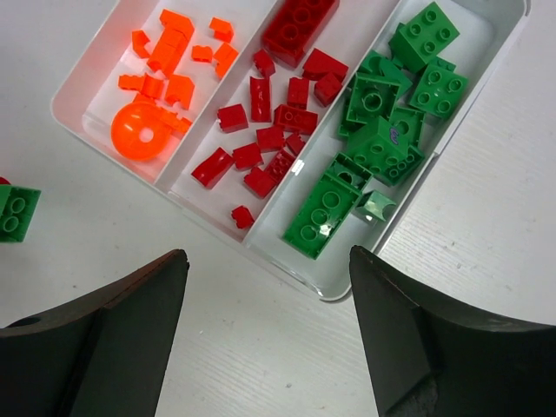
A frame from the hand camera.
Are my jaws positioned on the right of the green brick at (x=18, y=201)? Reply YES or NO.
YES
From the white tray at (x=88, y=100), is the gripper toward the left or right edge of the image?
right
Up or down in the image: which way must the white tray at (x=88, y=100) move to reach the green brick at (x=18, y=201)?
down
